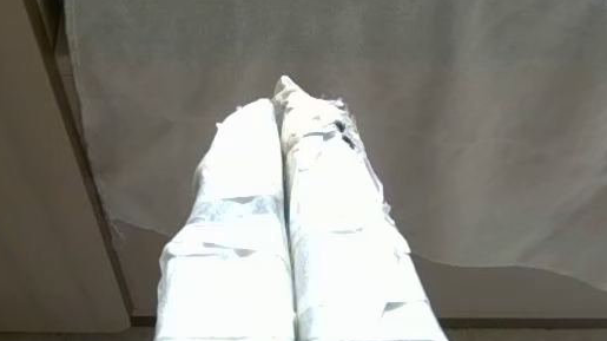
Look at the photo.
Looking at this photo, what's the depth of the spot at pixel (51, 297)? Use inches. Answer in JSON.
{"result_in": 22.9}
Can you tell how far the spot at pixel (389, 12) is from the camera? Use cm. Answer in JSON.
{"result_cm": 34.0}
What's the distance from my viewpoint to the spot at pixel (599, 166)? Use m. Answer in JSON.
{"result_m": 0.444}
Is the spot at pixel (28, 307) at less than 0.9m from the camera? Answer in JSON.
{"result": true}
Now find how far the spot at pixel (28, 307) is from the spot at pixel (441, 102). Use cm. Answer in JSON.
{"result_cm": 39.2}
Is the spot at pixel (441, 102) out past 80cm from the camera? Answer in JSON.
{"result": false}
